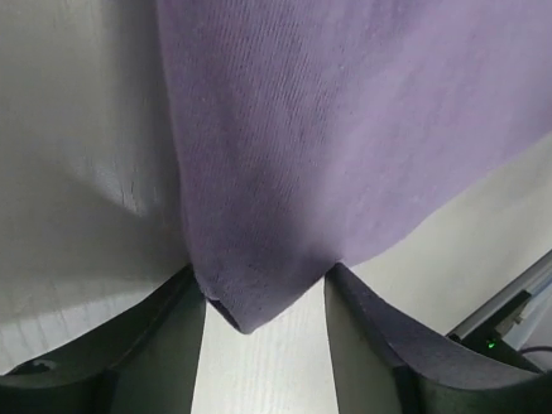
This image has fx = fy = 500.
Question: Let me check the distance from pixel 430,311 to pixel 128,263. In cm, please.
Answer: ~27.3 centimeters.

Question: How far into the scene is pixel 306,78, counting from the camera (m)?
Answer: ~0.119 meters.

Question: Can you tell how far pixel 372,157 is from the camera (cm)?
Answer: ~15.9 centimeters.

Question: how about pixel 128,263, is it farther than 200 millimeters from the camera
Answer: No.

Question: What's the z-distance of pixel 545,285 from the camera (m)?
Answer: ~0.609 meters.

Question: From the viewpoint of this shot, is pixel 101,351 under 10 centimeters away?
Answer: Yes.

